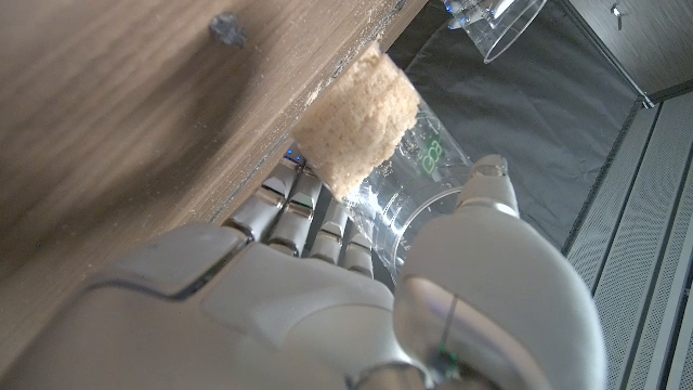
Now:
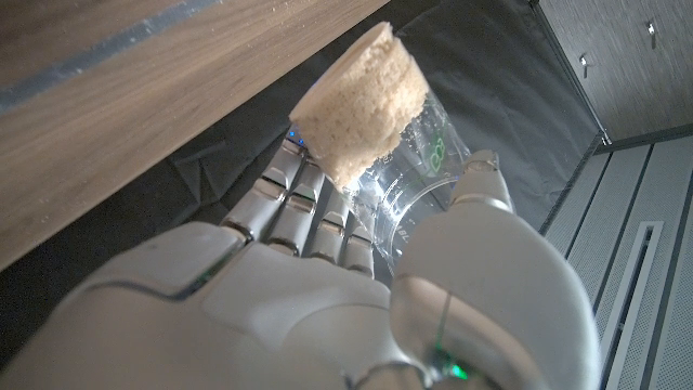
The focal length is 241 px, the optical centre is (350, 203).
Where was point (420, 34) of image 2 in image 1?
[438, 50]
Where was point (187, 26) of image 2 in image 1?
[281, 142]
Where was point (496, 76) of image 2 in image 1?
[517, 70]
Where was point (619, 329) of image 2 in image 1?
[687, 295]
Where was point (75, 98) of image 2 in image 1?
[226, 211]
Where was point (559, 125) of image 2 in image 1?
[591, 101]
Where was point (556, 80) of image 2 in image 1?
[582, 56]
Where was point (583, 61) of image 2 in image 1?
[615, 11]
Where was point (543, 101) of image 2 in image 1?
[570, 81]
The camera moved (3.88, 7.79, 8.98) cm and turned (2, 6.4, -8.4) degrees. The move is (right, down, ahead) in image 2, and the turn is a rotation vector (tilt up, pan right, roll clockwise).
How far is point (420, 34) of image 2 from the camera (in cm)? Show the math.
In image 1: (438, 50)
Lens distortion: small, but non-square pixels can throw off triangulation
Depth ≈ 67.1 cm
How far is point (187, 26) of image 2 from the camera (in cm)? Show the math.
In image 1: (281, 142)
Lens distortion: small, but non-square pixels can throw off triangulation
Depth ≈ 23.7 cm
